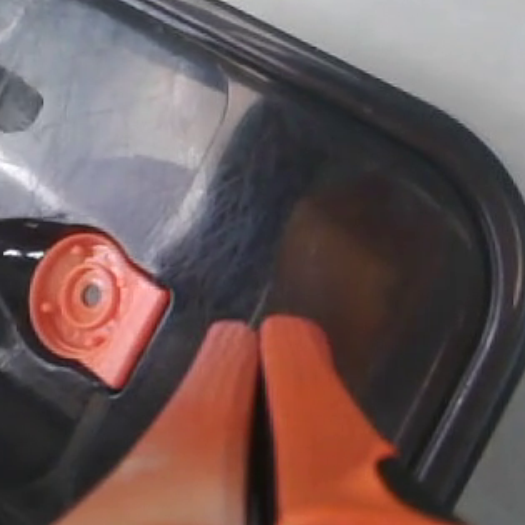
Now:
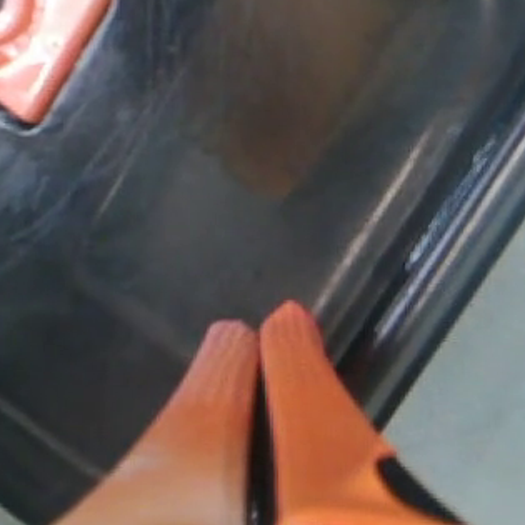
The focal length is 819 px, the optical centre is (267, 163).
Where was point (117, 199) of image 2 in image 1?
hidden
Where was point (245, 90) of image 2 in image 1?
hidden
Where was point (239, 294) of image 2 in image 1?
hidden
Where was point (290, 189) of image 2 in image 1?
hidden
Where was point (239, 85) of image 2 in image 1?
hidden
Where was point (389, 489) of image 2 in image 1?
on the gripper
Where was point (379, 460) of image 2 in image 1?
on the gripper
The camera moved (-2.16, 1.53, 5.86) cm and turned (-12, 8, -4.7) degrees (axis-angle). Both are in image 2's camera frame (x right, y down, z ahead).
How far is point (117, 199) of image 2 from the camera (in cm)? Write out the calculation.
Match in image 1: hidden, so can't triangulate
Depth ≈ 20.8 cm
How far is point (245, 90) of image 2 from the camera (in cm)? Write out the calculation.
Match in image 1: hidden, so can't triangulate
Depth ≈ 20.2 cm
